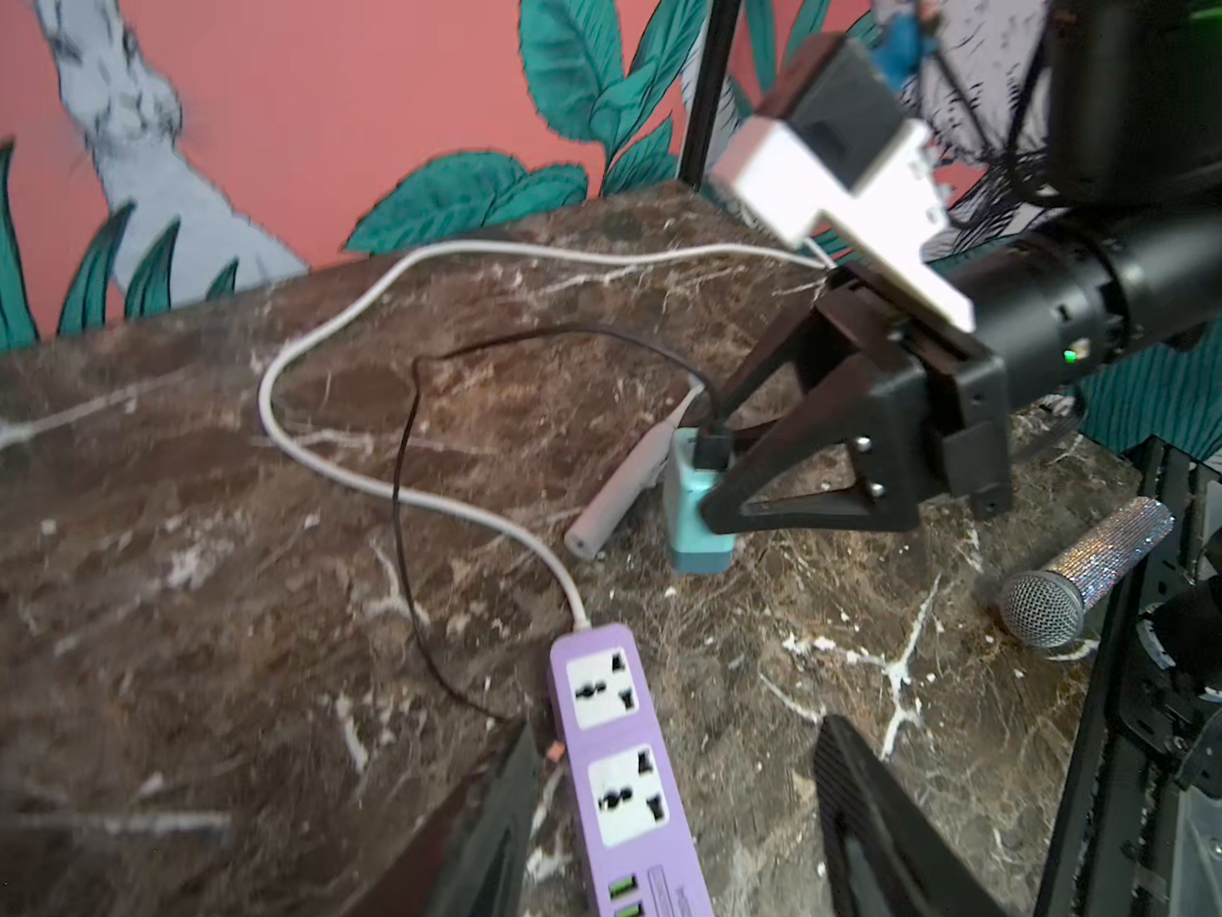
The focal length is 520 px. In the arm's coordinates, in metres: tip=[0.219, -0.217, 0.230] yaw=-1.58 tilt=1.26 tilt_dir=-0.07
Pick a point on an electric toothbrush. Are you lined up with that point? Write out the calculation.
Electric toothbrush: pixel (625, 495)
Spot straight below the gripper: (586, 892)
Offset right in the image ~ 0.003 m
Offset up in the image ~ 0.215 m
Image right, in the arm's axes = (cos(yaw), sin(yaw)) = (cos(-1.58), sin(-1.58)) = (-0.009, -1.000)
Image up, in the arm's axes = (-sin(yaw), cos(yaw)) = (1.000, -0.009)
Move = offset right * image right + offset up * image up = 0.003 * (-0.009, -1.000) + 0.215 * (1.000, -0.009) = (0.215, -0.005) m
Target = tip + move = (0.219, -0.217) + (0.215, -0.005) = (0.434, -0.222) m
Length of the move = sqrt(0.215**2 + (-0.005)**2) = 0.215 m
Lined up (within 0.02 m)? 0.215 >= 0.02, so no
